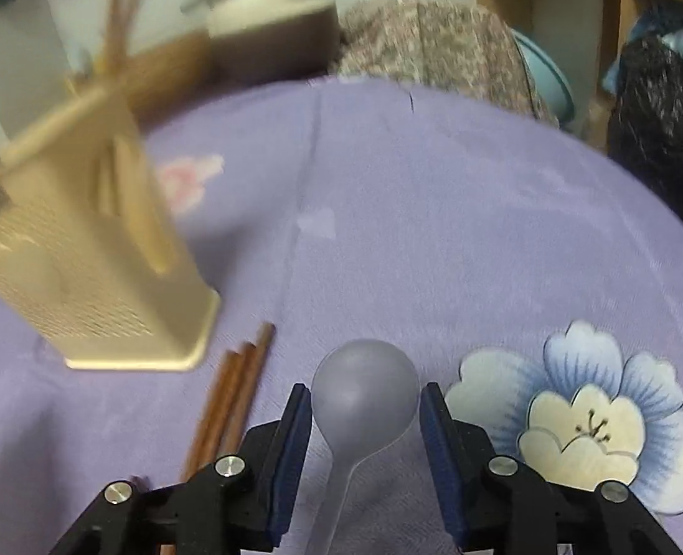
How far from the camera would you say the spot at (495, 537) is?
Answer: 5.7 cm
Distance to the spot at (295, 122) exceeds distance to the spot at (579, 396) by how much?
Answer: 26.4 cm
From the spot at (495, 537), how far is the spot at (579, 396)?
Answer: 12.5 cm
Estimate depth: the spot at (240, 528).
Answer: 6.0 cm
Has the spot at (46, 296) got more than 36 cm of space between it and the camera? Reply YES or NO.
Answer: NO
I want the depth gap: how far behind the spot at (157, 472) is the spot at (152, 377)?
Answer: 4.4 cm
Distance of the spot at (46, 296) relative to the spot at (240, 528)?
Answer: 18.7 cm
